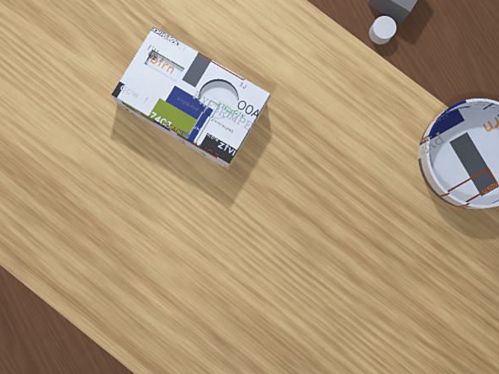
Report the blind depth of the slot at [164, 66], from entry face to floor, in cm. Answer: 0.4
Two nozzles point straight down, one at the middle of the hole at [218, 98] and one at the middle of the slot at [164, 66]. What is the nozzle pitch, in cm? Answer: 4.6
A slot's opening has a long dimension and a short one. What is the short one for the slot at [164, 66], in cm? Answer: 1.2
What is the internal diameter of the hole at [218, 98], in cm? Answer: 3.0
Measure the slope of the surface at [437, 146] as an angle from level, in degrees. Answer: 0
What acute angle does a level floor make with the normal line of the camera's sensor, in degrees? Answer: 84
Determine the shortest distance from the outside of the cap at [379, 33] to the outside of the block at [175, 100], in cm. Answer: 9.6
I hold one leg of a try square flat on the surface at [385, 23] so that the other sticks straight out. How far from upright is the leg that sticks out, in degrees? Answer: 0
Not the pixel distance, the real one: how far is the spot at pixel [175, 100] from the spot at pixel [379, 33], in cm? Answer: 16.4
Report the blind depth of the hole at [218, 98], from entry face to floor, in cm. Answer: 0.7
